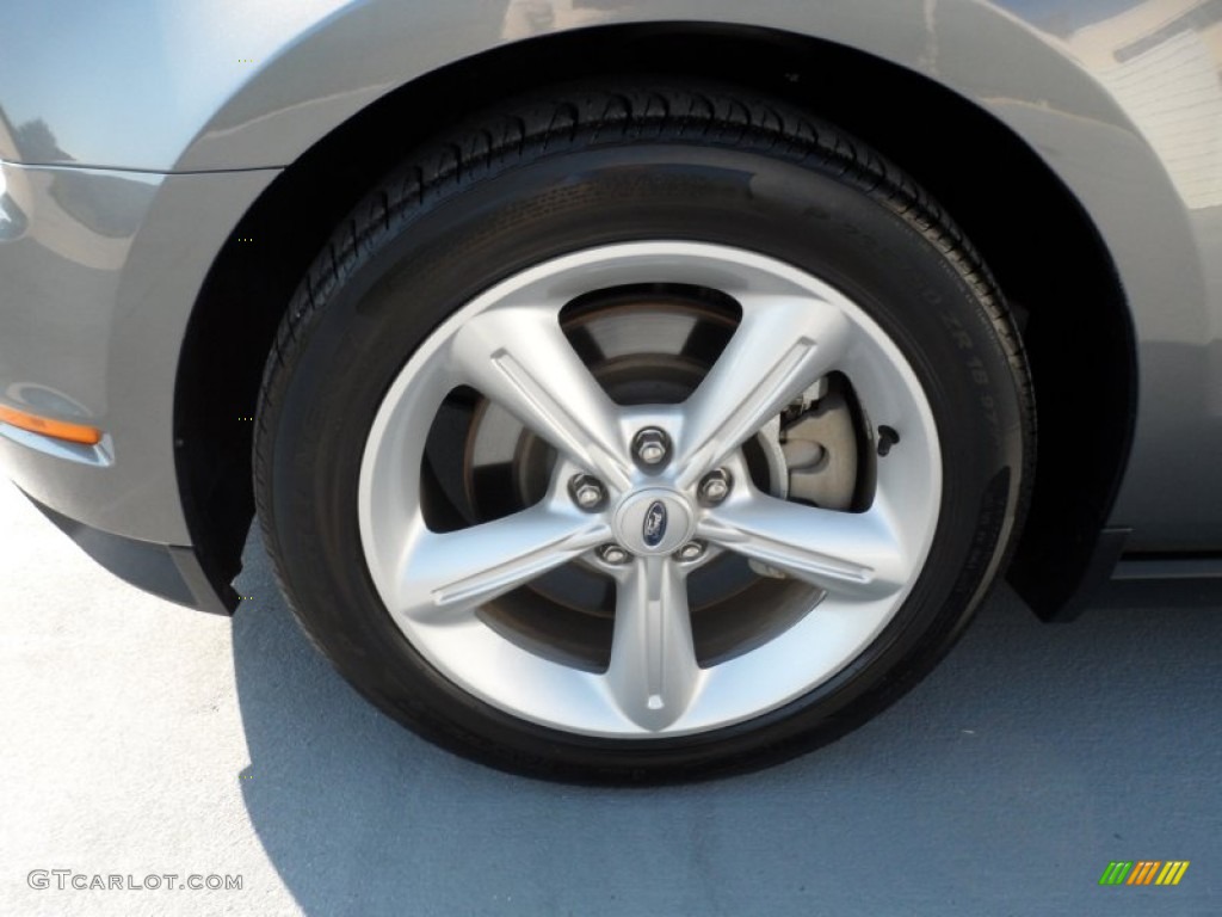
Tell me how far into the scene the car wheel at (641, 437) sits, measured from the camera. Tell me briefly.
It's about 137 cm away.

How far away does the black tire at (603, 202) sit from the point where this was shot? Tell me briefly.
Approximately 125 cm.

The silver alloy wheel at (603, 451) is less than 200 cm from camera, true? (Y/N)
Y.

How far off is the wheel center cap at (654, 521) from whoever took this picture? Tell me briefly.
I'd estimate 139 cm.

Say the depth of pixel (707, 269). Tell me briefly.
Close to 130 cm.

